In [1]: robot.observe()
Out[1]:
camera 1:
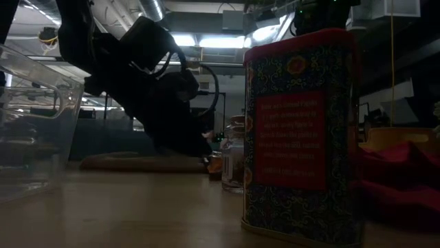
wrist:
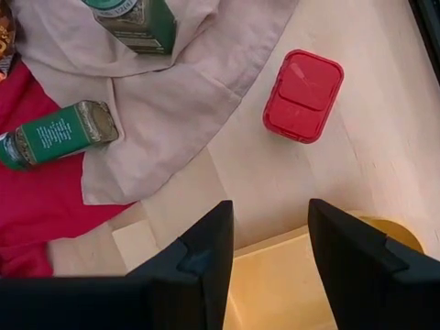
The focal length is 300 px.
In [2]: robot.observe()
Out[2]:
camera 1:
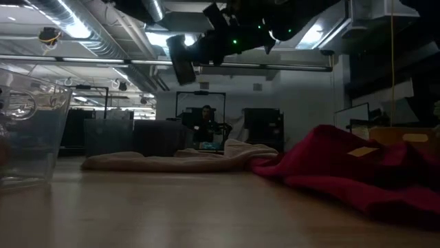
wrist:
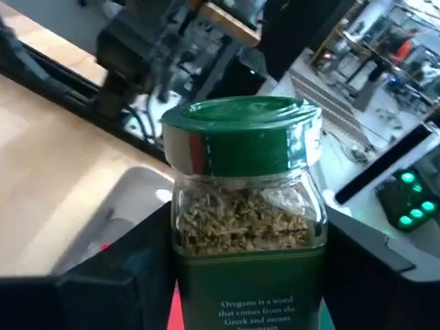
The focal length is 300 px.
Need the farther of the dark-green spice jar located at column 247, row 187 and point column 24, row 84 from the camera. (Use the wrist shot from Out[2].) point column 24, row 84
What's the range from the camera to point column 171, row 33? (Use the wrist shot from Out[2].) 16.1 inches
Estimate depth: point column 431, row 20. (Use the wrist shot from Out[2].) 156.1 inches
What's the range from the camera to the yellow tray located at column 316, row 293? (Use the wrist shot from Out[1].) 12.8 inches
